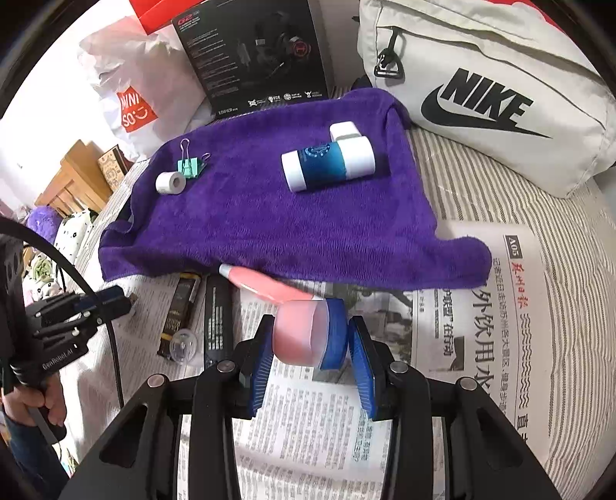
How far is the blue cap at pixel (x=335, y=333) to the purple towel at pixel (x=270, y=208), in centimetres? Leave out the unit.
13.8
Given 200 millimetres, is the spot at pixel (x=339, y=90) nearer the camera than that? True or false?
false
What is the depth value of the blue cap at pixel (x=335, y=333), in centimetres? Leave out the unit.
10.2
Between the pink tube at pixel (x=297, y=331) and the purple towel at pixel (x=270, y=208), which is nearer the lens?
pink tube
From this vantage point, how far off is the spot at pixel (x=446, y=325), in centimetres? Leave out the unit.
13.1
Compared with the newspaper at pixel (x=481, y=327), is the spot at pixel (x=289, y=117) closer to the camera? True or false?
false
